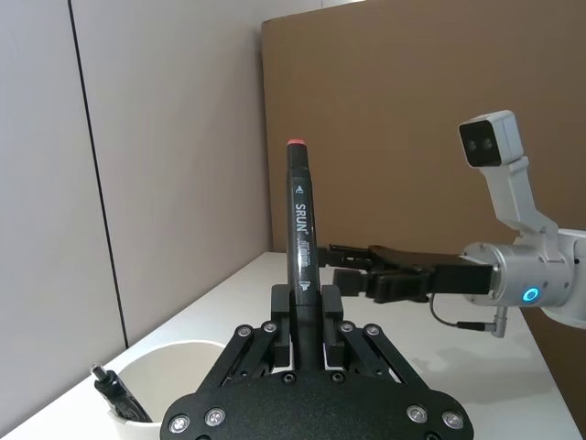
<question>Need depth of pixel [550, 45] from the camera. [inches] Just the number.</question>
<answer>22.4</answer>
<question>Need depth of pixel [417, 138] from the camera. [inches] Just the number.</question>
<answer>26.9</answer>
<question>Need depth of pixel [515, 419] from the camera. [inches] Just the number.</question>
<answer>13.7</answer>
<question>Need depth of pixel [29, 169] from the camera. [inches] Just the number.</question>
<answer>14.3</answer>
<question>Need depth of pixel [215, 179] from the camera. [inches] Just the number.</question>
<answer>26.5</answer>
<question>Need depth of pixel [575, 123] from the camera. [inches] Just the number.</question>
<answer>22.9</answer>
